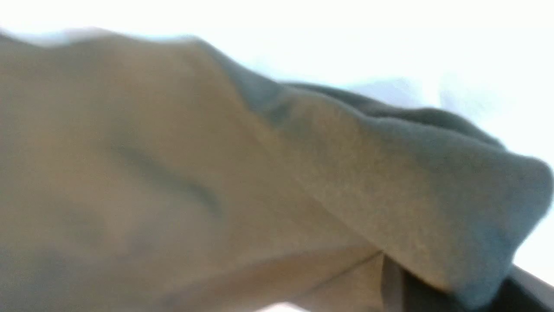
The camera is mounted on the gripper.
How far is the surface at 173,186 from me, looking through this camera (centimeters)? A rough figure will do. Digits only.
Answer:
19
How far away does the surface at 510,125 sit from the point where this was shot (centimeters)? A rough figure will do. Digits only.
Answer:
19
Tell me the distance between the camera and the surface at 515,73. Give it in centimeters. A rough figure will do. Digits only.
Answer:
19
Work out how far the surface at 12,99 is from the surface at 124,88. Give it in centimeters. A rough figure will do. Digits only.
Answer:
6
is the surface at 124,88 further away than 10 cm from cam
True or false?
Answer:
true
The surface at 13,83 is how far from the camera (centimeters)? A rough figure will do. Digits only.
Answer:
20
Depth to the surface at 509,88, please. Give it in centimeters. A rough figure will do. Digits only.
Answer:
19
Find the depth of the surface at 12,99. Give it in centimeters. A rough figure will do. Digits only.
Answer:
20
